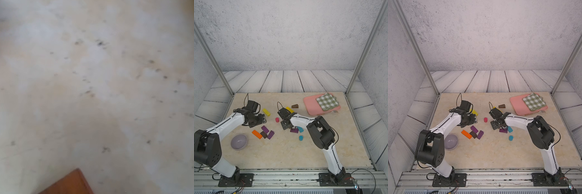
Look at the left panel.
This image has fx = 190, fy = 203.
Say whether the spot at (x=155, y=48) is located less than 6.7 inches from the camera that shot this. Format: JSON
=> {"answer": true}
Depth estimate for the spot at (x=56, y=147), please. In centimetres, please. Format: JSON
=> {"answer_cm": 9.7}
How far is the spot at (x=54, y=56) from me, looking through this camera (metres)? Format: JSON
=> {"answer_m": 0.098}
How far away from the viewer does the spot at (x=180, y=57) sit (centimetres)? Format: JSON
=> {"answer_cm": 10.6}
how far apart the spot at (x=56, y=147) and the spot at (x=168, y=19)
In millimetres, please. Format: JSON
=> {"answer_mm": 90}
